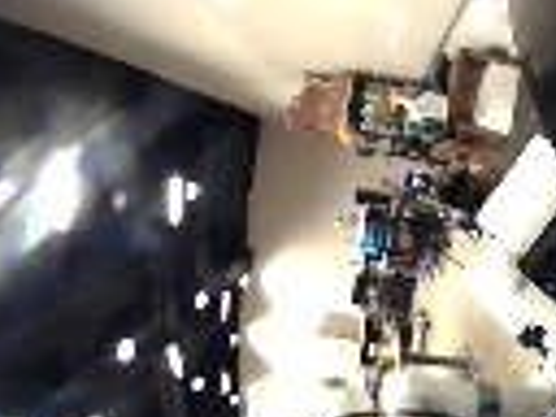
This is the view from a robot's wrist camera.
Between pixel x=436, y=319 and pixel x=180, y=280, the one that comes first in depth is pixel x=436, y=319.
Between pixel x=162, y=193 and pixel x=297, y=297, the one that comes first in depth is pixel x=162, y=193.
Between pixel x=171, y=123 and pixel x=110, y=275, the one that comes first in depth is pixel x=110, y=275.
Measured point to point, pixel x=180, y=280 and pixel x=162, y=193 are 1.32 meters apart.
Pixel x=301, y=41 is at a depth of 2.07 meters.
